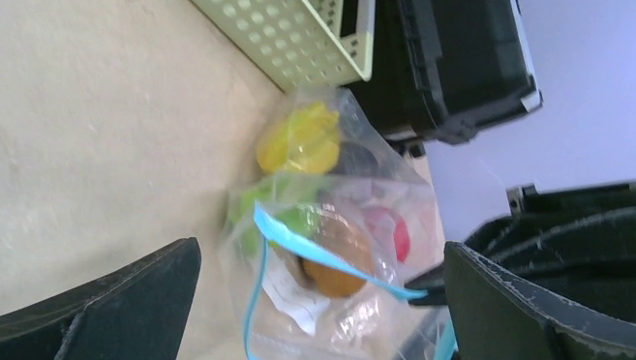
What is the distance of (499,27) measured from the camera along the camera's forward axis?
0.398 meters

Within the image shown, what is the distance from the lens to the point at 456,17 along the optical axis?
1.369 ft

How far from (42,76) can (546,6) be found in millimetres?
749

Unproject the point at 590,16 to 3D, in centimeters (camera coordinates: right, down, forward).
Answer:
(44.7, -26.7, 65.4)

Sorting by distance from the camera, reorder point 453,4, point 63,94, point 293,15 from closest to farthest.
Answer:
point 63,94
point 293,15
point 453,4

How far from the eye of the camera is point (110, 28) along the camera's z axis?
0.261m

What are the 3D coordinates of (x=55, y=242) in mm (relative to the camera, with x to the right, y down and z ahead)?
(-129, 31, 211)

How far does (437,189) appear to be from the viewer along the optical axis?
820 mm

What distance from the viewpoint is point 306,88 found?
0.371 meters

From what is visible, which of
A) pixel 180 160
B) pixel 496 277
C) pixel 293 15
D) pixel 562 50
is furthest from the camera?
pixel 562 50

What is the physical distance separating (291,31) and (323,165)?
0.359ft

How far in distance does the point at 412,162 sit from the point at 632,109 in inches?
14.14

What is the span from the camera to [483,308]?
0.342 feet

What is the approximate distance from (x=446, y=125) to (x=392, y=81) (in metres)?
0.076

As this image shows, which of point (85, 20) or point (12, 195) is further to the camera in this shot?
point (85, 20)

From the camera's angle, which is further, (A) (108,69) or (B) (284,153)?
(B) (284,153)

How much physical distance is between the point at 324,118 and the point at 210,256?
0.476 feet

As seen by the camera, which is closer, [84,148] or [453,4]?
[84,148]

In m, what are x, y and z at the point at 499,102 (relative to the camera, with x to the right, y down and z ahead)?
(0.186, -0.080, 0.416)

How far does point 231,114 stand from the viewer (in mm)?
338

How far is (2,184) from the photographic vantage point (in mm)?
197

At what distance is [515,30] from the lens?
397 mm

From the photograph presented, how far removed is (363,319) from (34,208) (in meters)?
0.335
